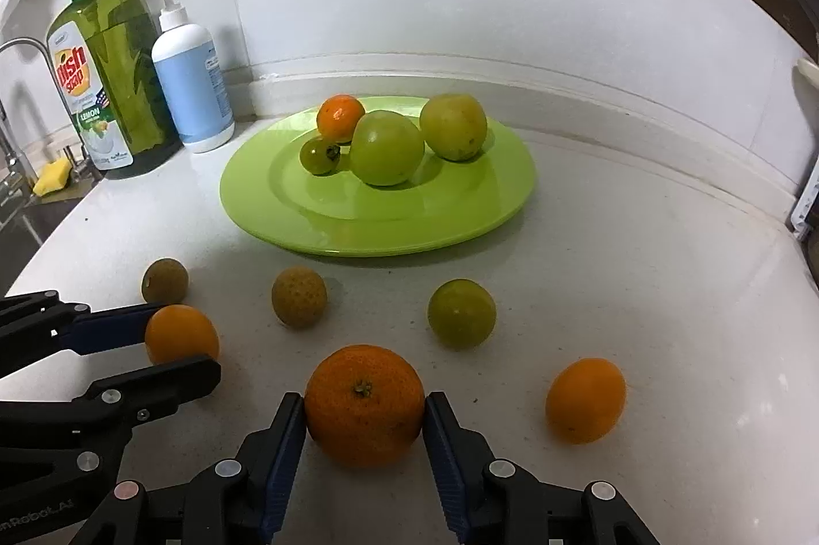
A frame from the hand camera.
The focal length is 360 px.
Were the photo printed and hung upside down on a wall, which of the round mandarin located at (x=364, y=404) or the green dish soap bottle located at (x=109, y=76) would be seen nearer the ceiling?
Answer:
the round mandarin
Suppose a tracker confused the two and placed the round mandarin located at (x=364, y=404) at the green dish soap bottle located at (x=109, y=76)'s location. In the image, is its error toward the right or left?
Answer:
left
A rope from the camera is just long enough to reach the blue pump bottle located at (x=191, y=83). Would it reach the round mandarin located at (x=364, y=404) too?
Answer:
yes
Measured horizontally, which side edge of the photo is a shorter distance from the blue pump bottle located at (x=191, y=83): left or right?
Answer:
left
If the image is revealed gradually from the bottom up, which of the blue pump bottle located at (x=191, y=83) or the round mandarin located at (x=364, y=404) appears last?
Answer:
the blue pump bottle
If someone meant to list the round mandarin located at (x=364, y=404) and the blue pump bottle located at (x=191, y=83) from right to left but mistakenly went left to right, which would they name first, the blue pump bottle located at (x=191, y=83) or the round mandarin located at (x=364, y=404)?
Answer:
the blue pump bottle
